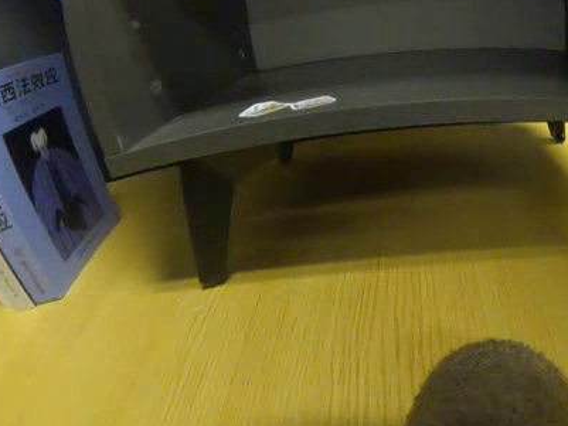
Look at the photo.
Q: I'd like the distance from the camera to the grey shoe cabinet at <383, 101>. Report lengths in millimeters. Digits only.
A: 249
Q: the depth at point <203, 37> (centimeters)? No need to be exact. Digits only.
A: 40
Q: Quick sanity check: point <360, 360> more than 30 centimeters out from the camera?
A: no
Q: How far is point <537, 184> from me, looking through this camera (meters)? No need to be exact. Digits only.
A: 0.39
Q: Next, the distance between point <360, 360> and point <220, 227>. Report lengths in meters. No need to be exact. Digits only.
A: 0.17
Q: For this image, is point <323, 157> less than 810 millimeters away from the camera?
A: yes
